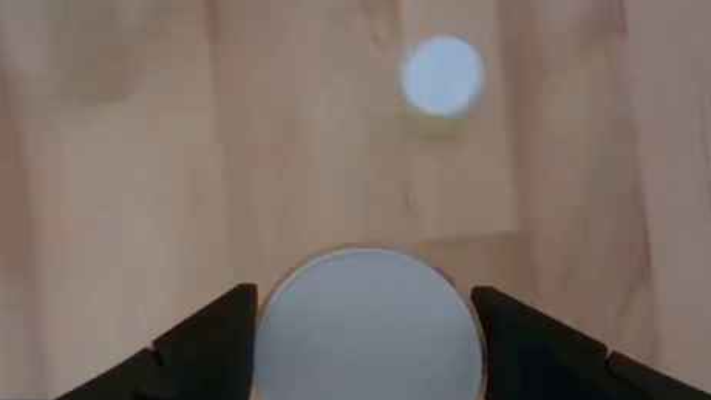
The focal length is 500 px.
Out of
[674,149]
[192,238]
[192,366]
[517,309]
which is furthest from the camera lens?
[192,238]

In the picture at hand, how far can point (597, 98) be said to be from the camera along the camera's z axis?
221mm

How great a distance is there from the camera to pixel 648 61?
0.718ft

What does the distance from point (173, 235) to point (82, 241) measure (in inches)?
2.00

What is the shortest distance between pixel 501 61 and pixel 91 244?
0.711 feet

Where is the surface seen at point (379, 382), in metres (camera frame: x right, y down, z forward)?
(0.005, 0.035, 0.095)

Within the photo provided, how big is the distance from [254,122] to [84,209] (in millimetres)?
101

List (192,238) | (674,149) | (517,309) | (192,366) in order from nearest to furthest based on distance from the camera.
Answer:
(192,366), (517,309), (674,149), (192,238)

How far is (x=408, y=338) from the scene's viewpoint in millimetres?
96

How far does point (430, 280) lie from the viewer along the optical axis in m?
0.096

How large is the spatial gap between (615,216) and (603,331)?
0.050 metres

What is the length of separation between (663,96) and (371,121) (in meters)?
0.122

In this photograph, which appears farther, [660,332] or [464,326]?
[660,332]

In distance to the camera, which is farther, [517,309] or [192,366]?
[517,309]

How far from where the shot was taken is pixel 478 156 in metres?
0.227

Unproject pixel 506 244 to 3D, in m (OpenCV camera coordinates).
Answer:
(0.067, 0.020, 0.227)

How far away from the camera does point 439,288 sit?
96 millimetres

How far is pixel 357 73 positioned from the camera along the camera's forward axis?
0.235 meters

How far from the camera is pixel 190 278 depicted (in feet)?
0.792

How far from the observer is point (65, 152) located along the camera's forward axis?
9.91 inches

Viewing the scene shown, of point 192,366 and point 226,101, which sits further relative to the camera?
point 226,101

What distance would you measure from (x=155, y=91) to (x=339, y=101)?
9.4cm

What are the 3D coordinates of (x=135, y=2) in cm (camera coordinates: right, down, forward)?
(-11.1, -10.0, 25.1)
